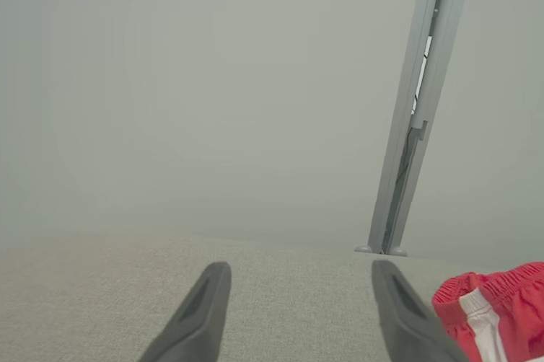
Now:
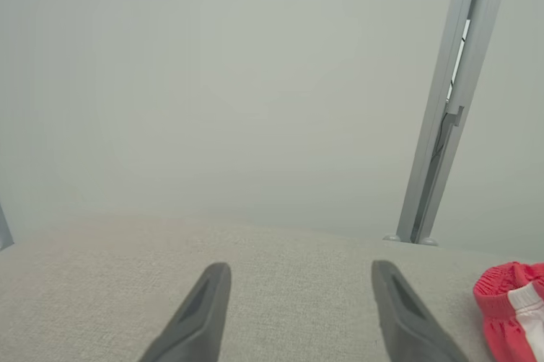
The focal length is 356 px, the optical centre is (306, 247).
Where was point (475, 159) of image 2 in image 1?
[440, 170]
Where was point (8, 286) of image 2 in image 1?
out of view
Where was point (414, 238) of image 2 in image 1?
[385, 248]
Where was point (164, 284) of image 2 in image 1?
[127, 302]
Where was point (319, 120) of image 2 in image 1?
[289, 133]
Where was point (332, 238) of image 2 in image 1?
[300, 251]
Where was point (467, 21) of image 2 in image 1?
[429, 38]
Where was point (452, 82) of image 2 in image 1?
[416, 97]
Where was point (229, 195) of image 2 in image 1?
[200, 208]
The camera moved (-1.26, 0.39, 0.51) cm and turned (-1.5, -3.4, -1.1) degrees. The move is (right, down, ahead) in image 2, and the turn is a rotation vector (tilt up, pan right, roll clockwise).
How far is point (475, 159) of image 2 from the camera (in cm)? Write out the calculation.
In image 1: (440, 170)
Lens distortion: small
Without the rotation = (440, 170) rotated by (1.5, 3.4, 1.1) degrees = (467, 161)
Shift in x = 467 - 475 = -8 px, too small to triangulate
Depth: about 63.6 cm
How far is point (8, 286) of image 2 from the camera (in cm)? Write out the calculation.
In image 1: out of view, so can't triangulate
Depth: about 30.1 cm
